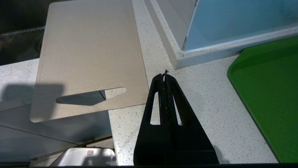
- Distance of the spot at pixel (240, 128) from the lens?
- 304 mm
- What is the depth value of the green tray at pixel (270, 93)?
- 341 mm
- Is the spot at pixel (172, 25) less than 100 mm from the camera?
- No
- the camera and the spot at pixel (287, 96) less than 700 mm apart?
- Yes
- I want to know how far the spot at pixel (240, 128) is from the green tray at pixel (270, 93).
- 120 mm
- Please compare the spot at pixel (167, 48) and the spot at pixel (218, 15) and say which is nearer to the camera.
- The spot at pixel (218, 15)
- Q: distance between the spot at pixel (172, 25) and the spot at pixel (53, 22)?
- 331 mm
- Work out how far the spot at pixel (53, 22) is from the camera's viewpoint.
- 413 mm
